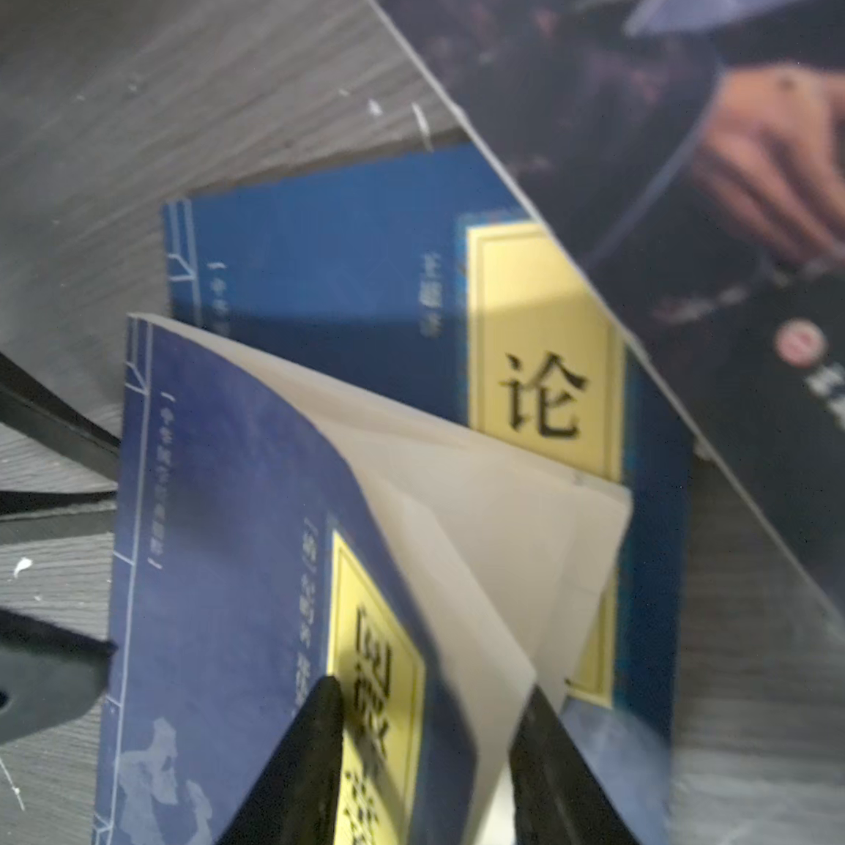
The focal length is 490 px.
To point right at the yellow label located at (373, 655), I need to shift 11 millimetres left and 11 millimetres up.
On the wrist cam picture, the cover located at (841, 176) is away from where the fingers aim, vertically, by 86 millimetres up.
Compared with the fingertips, the cover located at (841, 176) sits off to the side by 55 millimetres right.
To be level with the cover located at (841, 176), the gripper must still advance 11 millimetres.
